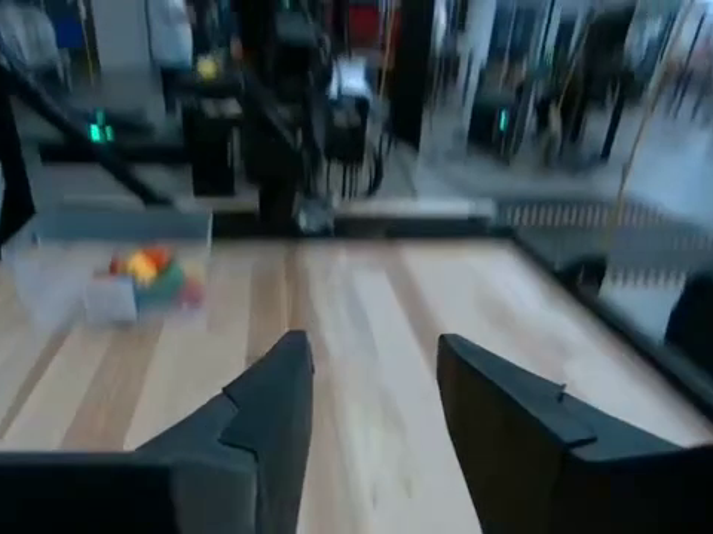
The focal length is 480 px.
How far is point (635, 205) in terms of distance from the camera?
13.454 feet

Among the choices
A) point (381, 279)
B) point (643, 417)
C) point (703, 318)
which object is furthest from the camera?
point (703, 318)

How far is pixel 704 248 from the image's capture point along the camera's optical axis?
329.3cm

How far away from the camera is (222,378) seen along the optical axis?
1.414 feet

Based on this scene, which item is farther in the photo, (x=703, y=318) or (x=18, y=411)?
(x=703, y=318)

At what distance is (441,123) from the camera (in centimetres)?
507.0

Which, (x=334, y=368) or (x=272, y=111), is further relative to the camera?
(x=272, y=111)

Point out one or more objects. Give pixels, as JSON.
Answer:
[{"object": "clear tray", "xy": [73, 275]}]

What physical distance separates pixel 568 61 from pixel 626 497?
17.805 ft

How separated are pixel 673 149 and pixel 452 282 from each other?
5252 mm

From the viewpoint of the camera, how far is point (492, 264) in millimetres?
708

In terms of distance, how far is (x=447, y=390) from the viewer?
0.320 feet

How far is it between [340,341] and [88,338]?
253mm

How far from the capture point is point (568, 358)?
50.8 centimetres

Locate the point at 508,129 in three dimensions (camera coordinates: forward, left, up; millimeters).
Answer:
(5004, -1541, 1400)

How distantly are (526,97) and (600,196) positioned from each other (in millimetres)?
1301

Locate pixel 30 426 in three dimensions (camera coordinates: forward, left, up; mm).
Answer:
(360, 254, -124)

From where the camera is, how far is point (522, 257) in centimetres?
73.9
